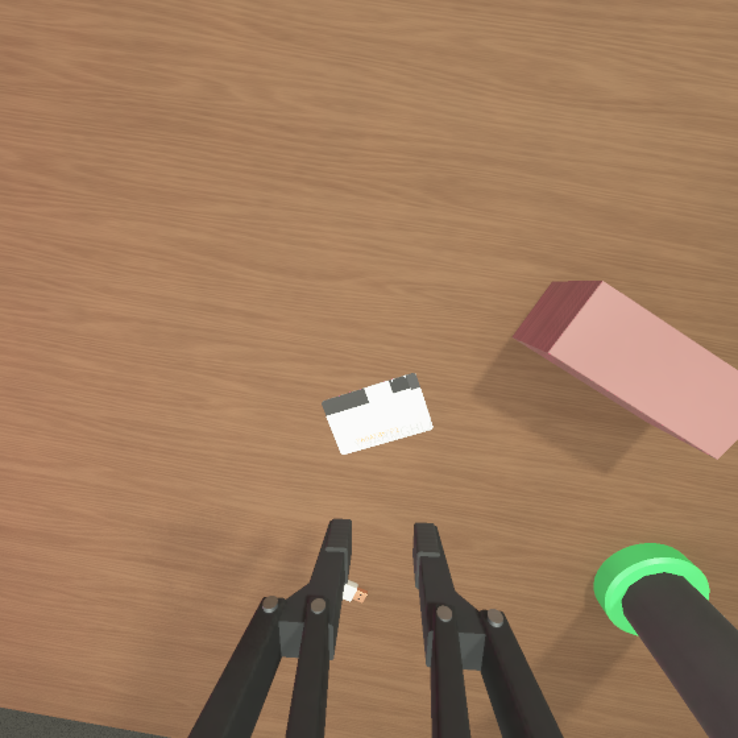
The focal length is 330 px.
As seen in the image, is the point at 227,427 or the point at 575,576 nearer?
the point at 227,427

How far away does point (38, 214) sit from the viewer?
266 mm

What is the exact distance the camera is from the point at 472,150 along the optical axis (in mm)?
239

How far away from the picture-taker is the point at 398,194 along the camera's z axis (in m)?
0.25

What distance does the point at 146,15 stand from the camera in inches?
9.03

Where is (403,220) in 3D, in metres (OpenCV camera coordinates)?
(0.026, -0.112, 0.253)

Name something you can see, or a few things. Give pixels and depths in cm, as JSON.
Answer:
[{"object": "card", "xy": [377, 414], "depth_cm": 29.2}, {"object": "block", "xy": [635, 361], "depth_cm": 20.8}]

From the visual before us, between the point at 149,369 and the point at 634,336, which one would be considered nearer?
the point at 634,336

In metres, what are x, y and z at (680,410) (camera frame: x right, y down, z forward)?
(0.199, 0.027, 0.214)

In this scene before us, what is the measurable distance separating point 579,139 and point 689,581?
37.9 centimetres

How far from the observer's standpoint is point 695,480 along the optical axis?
29.3 centimetres

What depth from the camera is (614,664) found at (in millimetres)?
348

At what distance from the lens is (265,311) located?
0.904ft

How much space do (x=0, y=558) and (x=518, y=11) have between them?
2.192ft

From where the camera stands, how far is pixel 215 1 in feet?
0.74

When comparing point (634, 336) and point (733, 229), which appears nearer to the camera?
point (634, 336)

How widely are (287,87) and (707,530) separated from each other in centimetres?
50.6

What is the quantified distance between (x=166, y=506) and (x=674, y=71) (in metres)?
0.53
